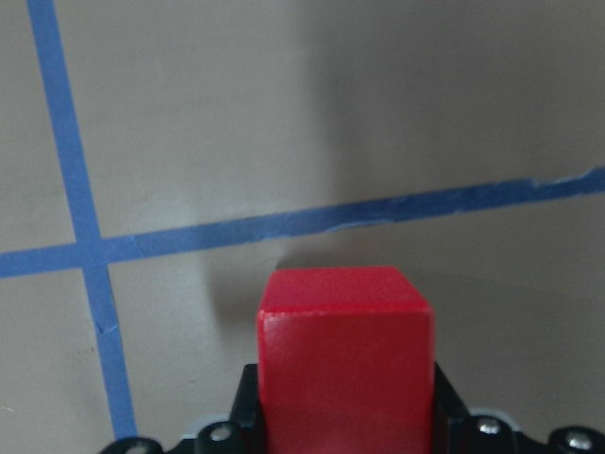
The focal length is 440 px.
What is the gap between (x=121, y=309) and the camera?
0.18 metres

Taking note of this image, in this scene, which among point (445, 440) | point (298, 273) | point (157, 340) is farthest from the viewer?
point (157, 340)

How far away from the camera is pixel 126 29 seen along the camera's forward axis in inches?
6.42

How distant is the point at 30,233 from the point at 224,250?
0.252ft

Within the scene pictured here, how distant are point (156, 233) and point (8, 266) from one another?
0.06 metres

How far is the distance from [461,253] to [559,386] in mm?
71

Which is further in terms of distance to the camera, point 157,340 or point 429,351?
point 157,340

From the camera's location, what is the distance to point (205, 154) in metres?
0.17

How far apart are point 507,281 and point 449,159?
5.5cm

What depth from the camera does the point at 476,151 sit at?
0.556ft

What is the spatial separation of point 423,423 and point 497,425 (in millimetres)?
24

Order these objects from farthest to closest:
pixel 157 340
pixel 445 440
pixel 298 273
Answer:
pixel 157 340 > pixel 298 273 > pixel 445 440

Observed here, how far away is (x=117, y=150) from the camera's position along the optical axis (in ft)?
0.55

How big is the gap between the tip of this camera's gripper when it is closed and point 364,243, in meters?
0.06

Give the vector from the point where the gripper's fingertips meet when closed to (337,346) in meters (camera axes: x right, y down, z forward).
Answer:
(-0.004, -0.025, -0.038)

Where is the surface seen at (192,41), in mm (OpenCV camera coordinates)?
(-42, -70, 164)

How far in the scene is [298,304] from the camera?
4.91 inches

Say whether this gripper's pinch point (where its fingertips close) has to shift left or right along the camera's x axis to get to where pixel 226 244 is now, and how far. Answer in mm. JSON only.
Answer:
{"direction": "left", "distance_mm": 44}

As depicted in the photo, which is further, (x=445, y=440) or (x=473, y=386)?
(x=473, y=386)

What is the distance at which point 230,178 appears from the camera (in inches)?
6.71

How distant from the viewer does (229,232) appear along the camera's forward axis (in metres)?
0.17

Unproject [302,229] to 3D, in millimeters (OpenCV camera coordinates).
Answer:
(-1, 0, 173)

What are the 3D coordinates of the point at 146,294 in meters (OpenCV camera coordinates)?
(-0.064, 0.026, 0.176)

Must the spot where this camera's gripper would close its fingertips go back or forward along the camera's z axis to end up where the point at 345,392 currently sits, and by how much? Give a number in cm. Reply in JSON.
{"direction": "back", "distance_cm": 3.7}

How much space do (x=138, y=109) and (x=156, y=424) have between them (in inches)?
5.05

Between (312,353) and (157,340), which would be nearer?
(312,353)

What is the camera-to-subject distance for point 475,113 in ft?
0.55
